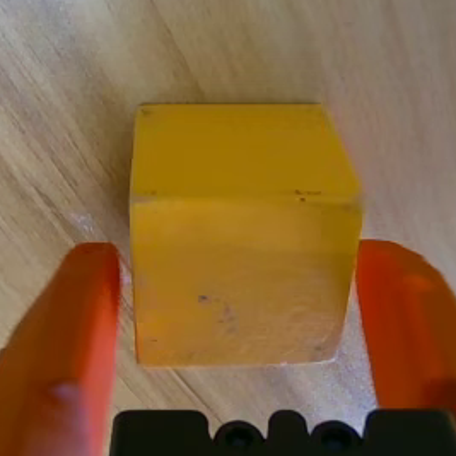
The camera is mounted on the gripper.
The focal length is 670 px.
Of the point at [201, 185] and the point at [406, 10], the point at [201, 185] is higher.
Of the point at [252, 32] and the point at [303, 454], the point at [252, 32] is lower.
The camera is 5 in above the table.
